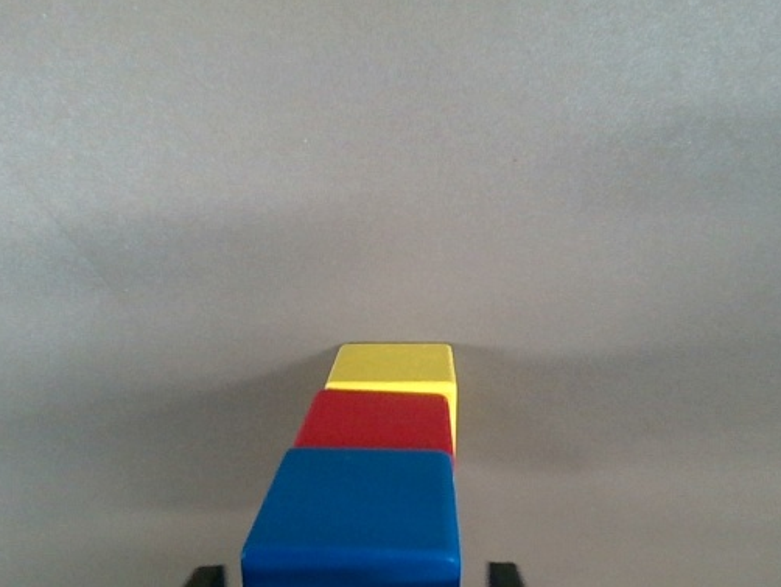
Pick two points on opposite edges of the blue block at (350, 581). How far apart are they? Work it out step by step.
Real span ≈ 4.8 cm
Opposite edges: (243, 579), (459, 584)
Span in the image = √((459 − 243)² + (584 − 579)²) = 216 px
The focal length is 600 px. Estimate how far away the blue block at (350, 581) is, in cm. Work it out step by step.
Depth = focal length × real span ÷ span in the image = 600 × 4.8 ÷ 216 = 13.3 cm
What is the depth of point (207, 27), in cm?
22.7
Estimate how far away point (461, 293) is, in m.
0.258
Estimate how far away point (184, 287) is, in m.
0.261
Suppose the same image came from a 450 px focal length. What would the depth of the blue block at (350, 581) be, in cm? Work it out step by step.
Depth = focal length × real span ÷ span in the image = 450 × 4.8 ÷ 216 = 10.0 cm
